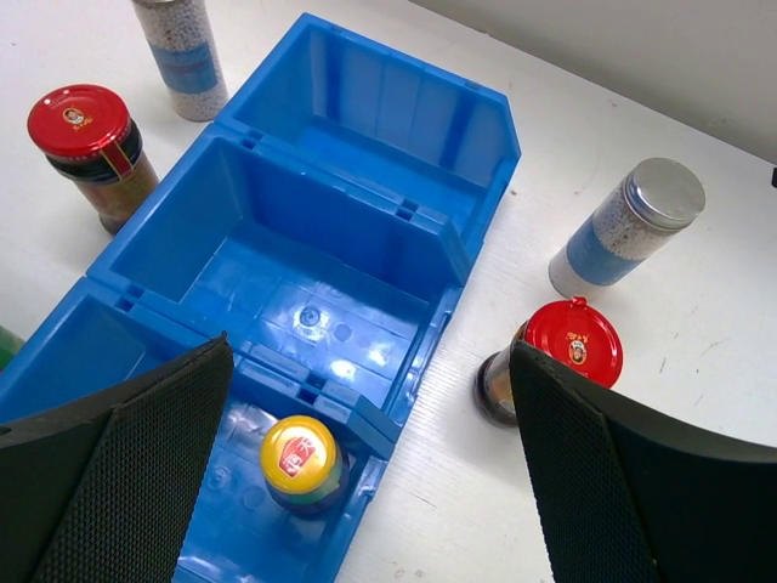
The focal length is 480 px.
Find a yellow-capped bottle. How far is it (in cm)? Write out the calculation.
Location: (304, 462)
Opposite edges: (268, 488), (336, 443)
Apparent size = sqrt((336 - 268)**2 + (488 - 443)**2) = 82 px
Actual size ~ 3.4 cm
Depth = focal length * actual size / apparent size = 480 * 3.4 / 82 = 19.9 cm
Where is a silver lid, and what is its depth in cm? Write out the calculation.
Location: (664, 193)
Opposite edges: (635, 168), (694, 218)
Apparent size = sqrt((694 - 635)**2 + (218 - 168)**2) = 77 px
Actual size ~ 5.5 cm
Depth = focal length * actual size / apparent size = 480 * 5.5 / 77 = 34.3 cm
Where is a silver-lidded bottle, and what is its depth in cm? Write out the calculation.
Location: (176, 27)
Opposite edges: (156, 63), (215, 49)
Apparent size = sqrt((215 - 156)**2 + (63 - 49)**2) = 61 px
Actual size ~ 5.6 cm
Depth = focal length * actual size / apparent size = 480 * 5.6 / 61 = 44.1 cm
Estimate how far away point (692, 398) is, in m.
0.444
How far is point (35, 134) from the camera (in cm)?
32.5
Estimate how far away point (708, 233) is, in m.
0.524
